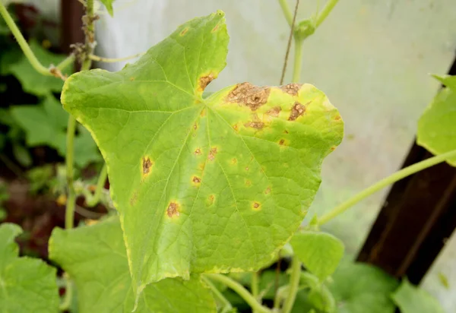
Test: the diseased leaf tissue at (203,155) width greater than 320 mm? no
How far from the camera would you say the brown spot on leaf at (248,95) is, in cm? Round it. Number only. 34
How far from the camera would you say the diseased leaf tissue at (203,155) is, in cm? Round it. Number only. 35
